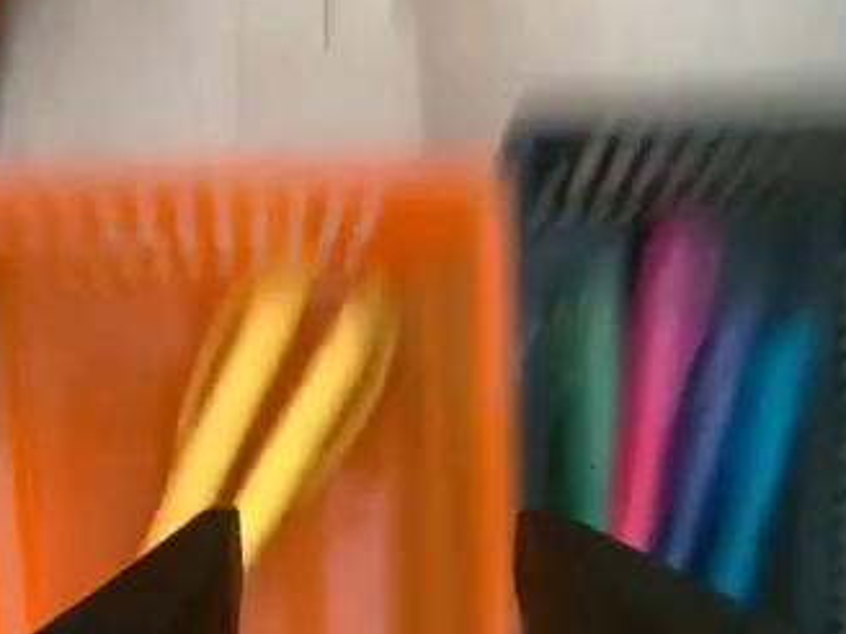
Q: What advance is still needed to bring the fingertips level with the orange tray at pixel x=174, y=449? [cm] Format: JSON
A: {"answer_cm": 8.4}
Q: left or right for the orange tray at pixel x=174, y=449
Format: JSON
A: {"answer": "left"}
